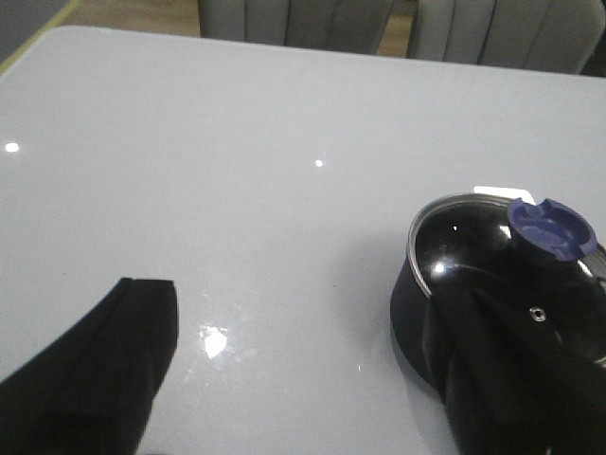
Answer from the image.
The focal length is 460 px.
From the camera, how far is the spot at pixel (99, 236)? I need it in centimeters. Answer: about 45.1cm
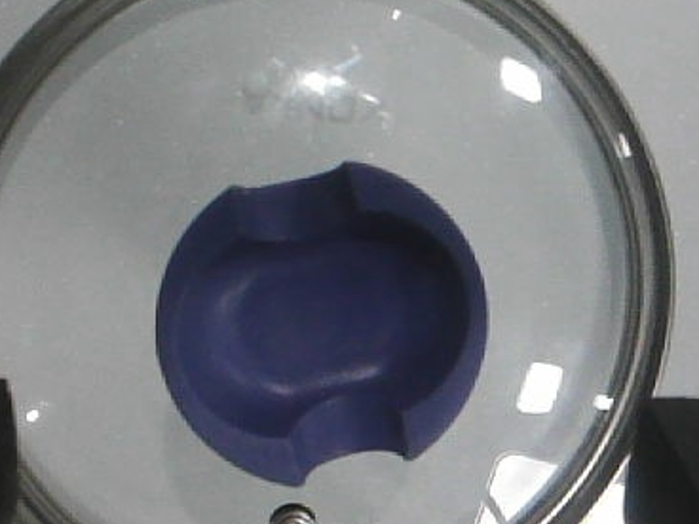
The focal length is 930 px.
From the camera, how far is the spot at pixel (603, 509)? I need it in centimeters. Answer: about 23.8cm
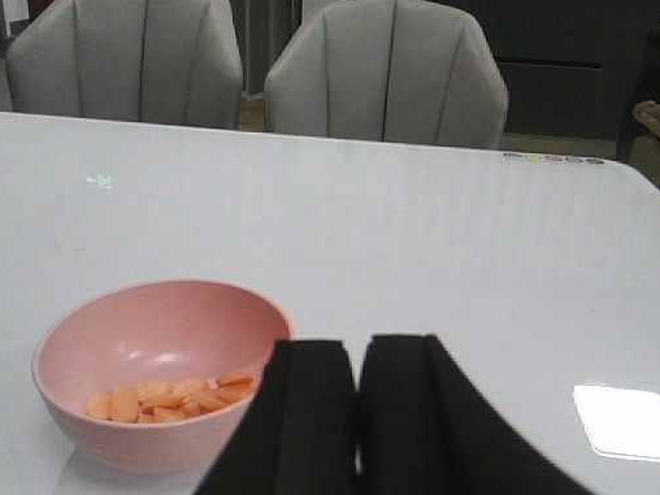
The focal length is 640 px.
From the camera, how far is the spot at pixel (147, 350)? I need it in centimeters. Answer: about 40.9cm
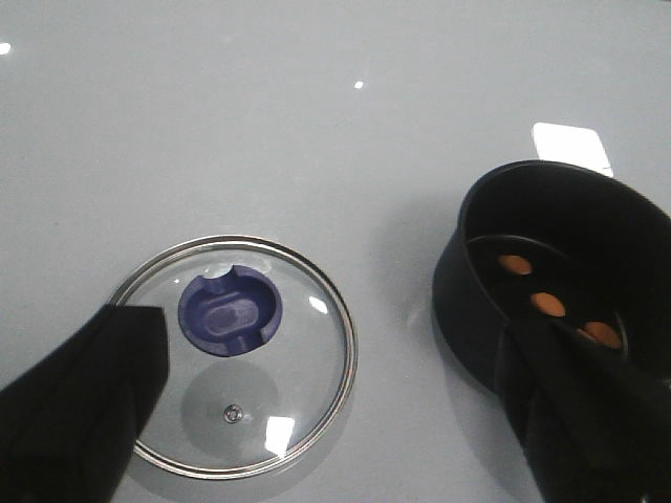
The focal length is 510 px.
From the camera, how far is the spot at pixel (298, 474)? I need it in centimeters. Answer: about 31.2cm
